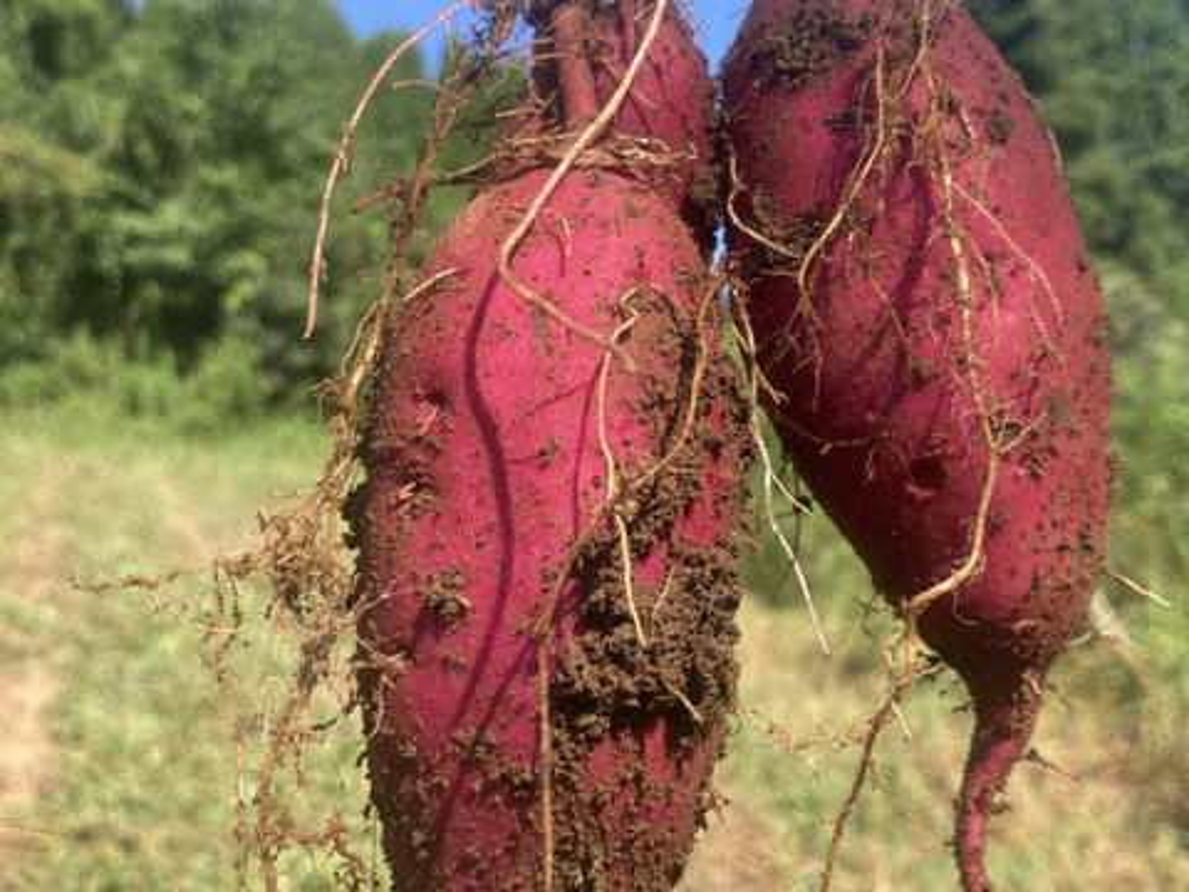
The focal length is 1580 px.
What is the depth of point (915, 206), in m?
0.280
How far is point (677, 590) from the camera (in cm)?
25.6
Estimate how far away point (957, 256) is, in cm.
27.3
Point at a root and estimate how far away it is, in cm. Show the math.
Location: (766, 464)
Edge pixels: (736, 286), (826, 652)
Size in pixels = √((826 - 736)² + (652 - 286)²) = 377 px
Physical size ≈ 7.0 cm
Distance = focal length × physical size / size in pixels = 1580 × 7.0 / 377 = 29.3 cm
